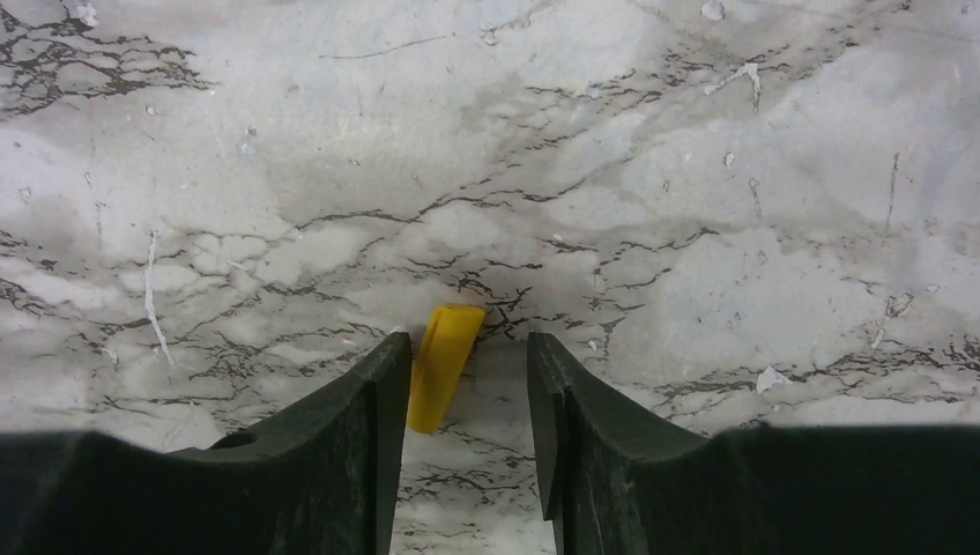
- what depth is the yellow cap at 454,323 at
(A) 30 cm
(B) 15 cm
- B
